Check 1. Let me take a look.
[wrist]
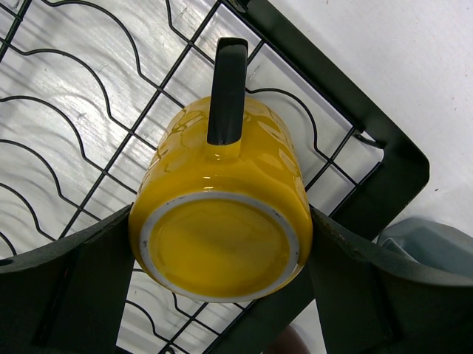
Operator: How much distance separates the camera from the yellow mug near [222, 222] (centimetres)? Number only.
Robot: 10.9
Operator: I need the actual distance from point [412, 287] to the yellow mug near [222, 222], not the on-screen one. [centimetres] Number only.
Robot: 6.6
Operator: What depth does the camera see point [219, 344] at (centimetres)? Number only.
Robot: 25.6
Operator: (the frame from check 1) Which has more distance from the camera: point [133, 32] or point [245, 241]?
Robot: point [133, 32]
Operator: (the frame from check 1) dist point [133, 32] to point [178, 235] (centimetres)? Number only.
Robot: 15.9
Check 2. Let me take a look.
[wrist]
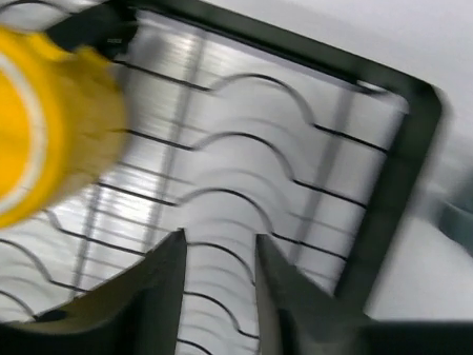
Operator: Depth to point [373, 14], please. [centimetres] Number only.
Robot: 25.3
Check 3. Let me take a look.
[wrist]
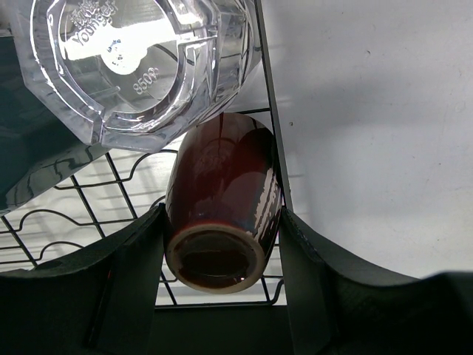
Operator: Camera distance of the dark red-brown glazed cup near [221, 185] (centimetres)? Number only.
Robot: 12.4
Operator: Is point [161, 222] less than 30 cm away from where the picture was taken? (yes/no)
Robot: yes
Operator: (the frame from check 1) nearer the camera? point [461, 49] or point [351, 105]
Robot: point [351, 105]
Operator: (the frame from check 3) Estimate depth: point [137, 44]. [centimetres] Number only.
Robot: 8.6
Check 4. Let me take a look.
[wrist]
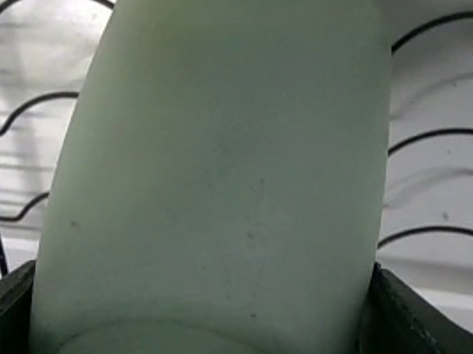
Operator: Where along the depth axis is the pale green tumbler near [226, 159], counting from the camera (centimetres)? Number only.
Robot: 11.2
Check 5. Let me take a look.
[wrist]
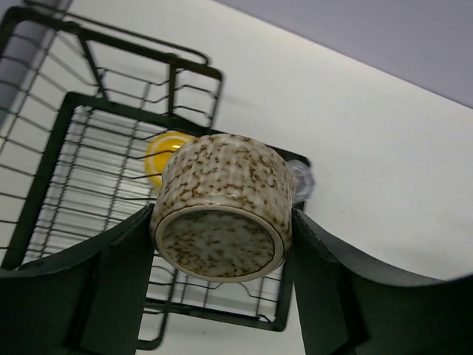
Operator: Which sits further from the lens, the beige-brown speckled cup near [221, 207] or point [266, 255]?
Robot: point [266, 255]
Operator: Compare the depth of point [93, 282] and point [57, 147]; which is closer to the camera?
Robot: point [93, 282]
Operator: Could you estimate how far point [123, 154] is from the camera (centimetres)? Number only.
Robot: 48.9
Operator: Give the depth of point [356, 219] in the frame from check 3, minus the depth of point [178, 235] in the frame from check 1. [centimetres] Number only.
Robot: 12.1
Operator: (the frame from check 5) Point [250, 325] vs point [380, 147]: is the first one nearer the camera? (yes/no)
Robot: yes
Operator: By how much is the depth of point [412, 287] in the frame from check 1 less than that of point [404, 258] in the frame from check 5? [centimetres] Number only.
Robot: 53.1
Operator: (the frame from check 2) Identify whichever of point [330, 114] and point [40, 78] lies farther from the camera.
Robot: point [330, 114]
